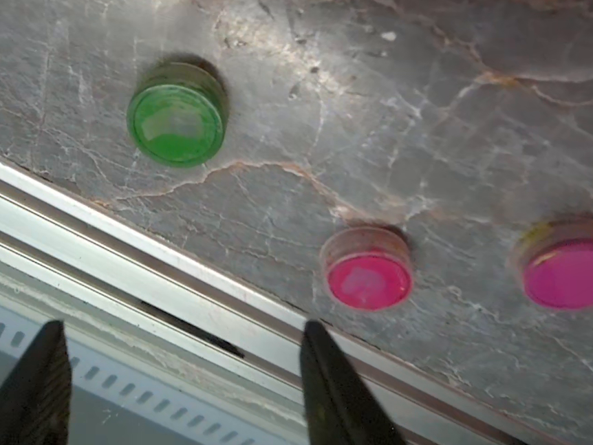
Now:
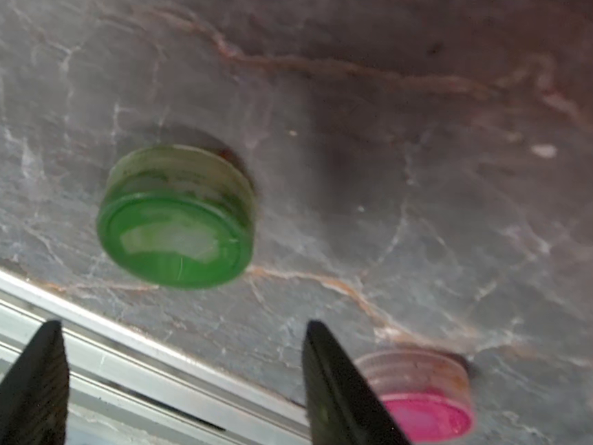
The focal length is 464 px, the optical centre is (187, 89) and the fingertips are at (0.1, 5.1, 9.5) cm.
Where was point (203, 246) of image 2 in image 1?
[193, 124]
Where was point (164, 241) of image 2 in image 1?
[168, 123]
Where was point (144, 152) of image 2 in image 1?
[154, 69]
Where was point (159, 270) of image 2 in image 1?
[167, 150]
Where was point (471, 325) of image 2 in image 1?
[394, 194]
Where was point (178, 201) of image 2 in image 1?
[174, 89]
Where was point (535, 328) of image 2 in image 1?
[438, 189]
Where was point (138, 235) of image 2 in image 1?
[152, 122]
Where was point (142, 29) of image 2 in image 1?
out of view
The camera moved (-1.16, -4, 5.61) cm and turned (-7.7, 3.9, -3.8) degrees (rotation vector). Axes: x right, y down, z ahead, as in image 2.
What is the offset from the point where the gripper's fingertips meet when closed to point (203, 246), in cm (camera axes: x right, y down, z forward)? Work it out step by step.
Same point in image 1: (193, 124)
Lens distortion: small
Corrected for the turn = (193, 124) rotated by (7.7, -3.9, 3.8) degrees = (161, 61)
Disparity in y = 61 - 246 = -185 px
Pixels from centre = 61 - 89 = -28 px
Depth = (focal length · move down - pixels from centre · move ahead) / disparity = (464 · (-4) - (-28) · 5.61) / (-185) = (-1856 - (-157.08)) / (-185) = -1698.92 / (-185) = 9.2 cm
Right of the camera ≈ 0.3 cm
Down from the camera ≈ 2.9 cm
Offset = (right, down, depth) - fingertips = (0.3, 2.9, 9.2) - (0.1, 5.1, 9.5) = (0.2, -2.2, -0.3) cm
Between the fingers? no
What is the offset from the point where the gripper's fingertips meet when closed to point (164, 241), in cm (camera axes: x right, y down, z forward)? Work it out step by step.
Same point in image 1: (168, 123)
Lens distortion: small
Corrected for the turn = (168, 123) rotated by (7.7, -3.9, 3.8) degrees = (136, 58)
Disparity in y = 58 - 241 = -183 px
Pixels from centre = 58 - 89 = -31 px
Depth = (focal length · move down - pixels from centre · move ahead) / disparity = (464 · (-4) - (-31) · 5.61) / (-183) = (-1856 - (-173.91)) / (-183) = -1682.09 / (-183) = 9.2 cm
Right of the camera ≈ -0.5 cm
Down from the camera ≈ 2.8 cm
Offset = (right, down, depth) - fingertips = (-0.5, 2.8, 9.2) - (0.1, 5.1, 9.5) = (-0.6, -2.3, -0.3) cm
Between the fingers? no
